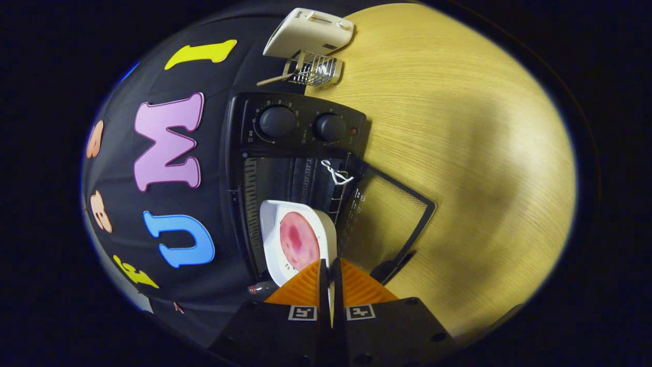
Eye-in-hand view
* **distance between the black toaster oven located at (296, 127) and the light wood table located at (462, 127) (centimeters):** 17.6
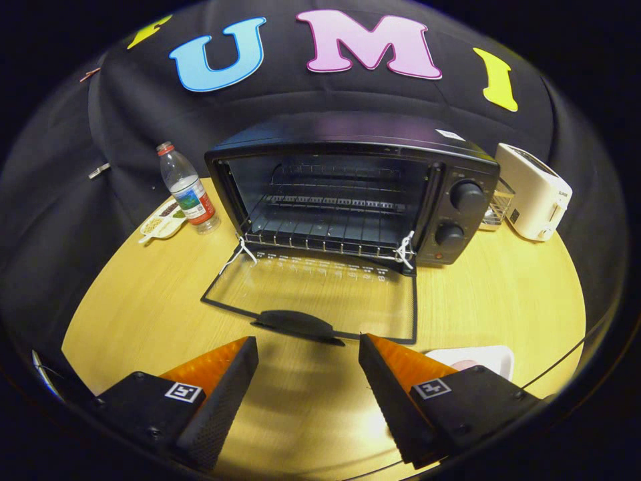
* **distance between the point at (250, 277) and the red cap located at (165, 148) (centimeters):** 29.5
